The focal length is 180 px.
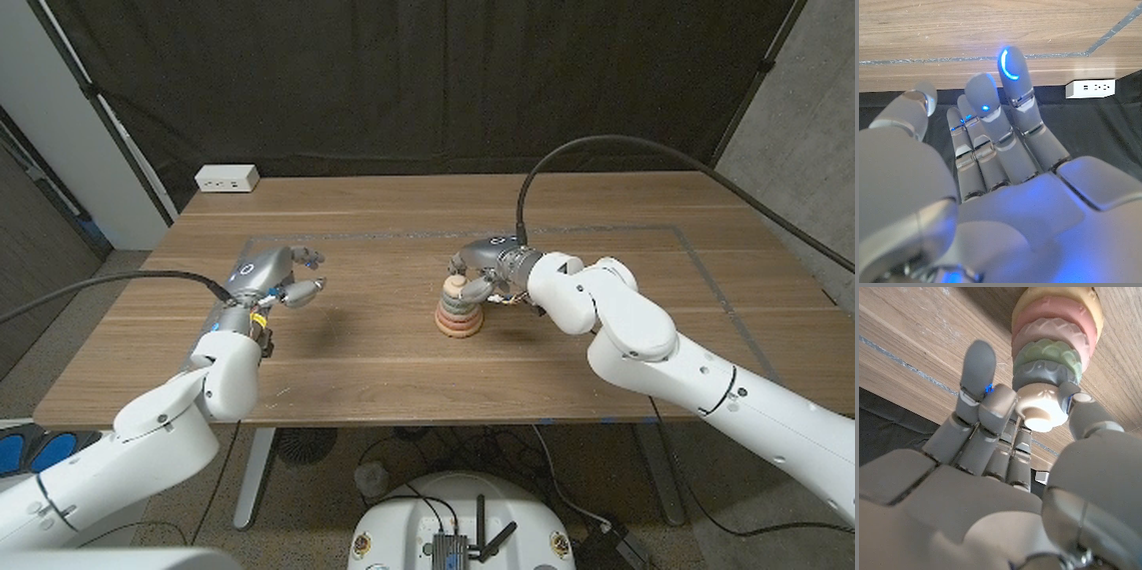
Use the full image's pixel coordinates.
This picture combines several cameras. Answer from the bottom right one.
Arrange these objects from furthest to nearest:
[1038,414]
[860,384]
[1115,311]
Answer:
1. [860,384]
2. [1115,311]
3. [1038,414]

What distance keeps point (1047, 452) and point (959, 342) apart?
1.376 feet

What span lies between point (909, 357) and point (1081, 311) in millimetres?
288

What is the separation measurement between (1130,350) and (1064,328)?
0.107 metres

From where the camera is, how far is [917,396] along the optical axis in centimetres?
45.5

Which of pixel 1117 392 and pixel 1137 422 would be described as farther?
pixel 1137 422

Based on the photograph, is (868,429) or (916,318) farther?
(868,429)

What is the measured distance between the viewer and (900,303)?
8.93 inches

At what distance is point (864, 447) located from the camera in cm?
47.9

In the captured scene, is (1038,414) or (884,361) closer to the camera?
(1038,414)

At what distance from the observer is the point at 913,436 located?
0.558m

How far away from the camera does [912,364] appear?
0.335 meters

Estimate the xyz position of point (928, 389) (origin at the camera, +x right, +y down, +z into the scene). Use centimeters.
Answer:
(-16.0, -8.0, 40.5)

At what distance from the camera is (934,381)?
1.213ft

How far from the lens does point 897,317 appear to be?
0.248 metres

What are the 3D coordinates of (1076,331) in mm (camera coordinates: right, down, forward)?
(62, -73, 143)

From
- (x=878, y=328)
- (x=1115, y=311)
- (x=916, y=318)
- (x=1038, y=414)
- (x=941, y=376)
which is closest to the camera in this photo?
(x=1038, y=414)

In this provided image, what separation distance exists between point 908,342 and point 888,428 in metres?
0.319

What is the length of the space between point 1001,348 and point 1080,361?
0.415 ft

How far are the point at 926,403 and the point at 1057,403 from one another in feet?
1.390

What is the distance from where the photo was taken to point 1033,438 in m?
0.494

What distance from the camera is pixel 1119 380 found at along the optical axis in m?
0.231

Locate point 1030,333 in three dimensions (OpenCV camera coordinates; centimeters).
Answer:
(2.6, -7.4, 15.0)
